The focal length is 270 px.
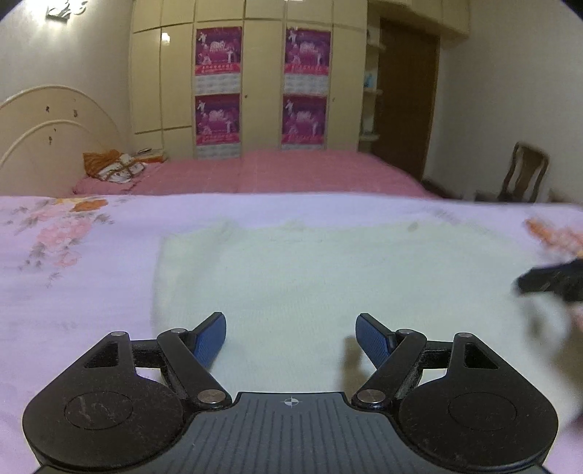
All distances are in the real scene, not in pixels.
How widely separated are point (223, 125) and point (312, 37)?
1.11 metres

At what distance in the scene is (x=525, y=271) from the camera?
0.25 metres

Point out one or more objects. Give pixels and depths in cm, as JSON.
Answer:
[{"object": "pale green garment", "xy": [328, 288], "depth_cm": 21.5}, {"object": "floral bedsheet", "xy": [72, 277], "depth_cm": 18.9}]

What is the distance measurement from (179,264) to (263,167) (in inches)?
50.05

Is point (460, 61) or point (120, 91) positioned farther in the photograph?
point (460, 61)

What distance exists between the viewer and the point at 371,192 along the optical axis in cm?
116.6

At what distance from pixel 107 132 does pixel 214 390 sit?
206.8 centimetres

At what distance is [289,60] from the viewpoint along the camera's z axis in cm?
188.2

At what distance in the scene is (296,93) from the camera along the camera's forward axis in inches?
81.00

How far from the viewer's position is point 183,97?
190.0cm

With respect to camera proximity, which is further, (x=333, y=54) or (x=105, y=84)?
(x=333, y=54)

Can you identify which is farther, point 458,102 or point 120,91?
point 458,102

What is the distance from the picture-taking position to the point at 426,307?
0.668ft

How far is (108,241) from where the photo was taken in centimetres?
23.9

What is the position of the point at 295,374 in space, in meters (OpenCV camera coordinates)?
(0.002, 0.070, 0.147)

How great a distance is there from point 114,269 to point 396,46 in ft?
11.02

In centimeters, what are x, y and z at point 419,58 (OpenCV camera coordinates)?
(148.8, -227.2, 233.0)

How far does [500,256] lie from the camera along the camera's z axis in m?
0.27
